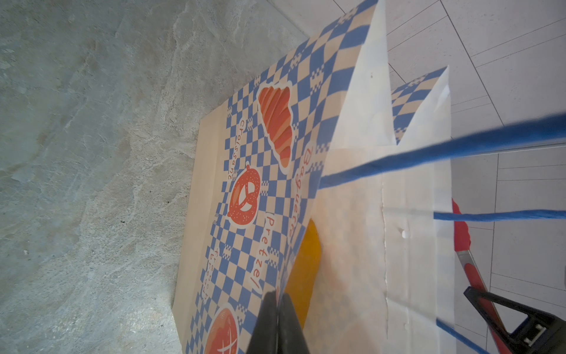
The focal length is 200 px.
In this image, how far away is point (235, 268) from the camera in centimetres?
14.4

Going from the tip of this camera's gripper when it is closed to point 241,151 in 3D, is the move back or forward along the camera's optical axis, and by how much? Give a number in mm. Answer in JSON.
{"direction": "forward", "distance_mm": 73}

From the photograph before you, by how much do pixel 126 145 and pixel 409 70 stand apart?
615mm

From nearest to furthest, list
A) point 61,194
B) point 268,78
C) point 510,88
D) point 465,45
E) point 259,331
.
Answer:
point 259,331, point 268,78, point 61,194, point 465,45, point 510,88

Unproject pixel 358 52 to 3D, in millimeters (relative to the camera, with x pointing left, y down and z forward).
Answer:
(-33, -49, 80)

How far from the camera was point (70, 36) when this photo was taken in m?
0.230

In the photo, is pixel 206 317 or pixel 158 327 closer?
pixel 206 317

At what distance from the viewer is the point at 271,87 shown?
0.139 meters

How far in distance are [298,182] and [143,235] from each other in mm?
266

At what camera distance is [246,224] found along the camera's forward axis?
0.143 metres

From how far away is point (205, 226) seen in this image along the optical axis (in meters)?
0.218

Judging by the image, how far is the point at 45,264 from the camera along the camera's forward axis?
0.220 metres

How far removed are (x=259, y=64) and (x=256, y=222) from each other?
0.316 meters

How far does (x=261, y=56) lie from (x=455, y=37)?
392 millimetres

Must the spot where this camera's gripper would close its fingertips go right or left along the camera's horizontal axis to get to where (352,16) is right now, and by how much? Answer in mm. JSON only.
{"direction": "right", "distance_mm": 33}

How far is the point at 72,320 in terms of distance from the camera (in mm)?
231

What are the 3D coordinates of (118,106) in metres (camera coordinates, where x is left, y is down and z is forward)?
(0.204, -0.090, 0.253)

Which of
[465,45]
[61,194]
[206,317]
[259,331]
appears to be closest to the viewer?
[259,331]

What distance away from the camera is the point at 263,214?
12.7cm

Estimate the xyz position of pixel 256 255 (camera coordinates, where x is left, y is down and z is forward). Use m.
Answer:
(0.014, 0.044, 0.125)

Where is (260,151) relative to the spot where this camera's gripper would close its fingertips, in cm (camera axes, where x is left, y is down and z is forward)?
(1.3, -7.0, 4.6)

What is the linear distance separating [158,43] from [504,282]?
1.002 meters

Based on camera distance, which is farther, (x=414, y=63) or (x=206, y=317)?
(x=414, y=63)

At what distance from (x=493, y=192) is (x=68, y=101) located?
1.034m

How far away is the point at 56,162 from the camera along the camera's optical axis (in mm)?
224

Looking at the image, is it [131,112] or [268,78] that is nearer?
[268,78]

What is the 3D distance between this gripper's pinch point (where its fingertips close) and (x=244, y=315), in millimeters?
44
